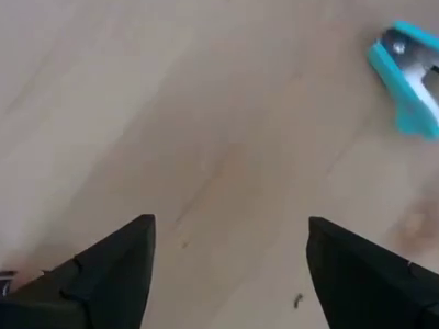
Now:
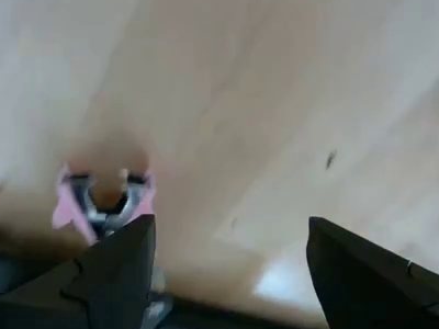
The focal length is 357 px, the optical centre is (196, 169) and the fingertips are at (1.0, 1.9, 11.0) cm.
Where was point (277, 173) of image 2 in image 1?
[241, 305]
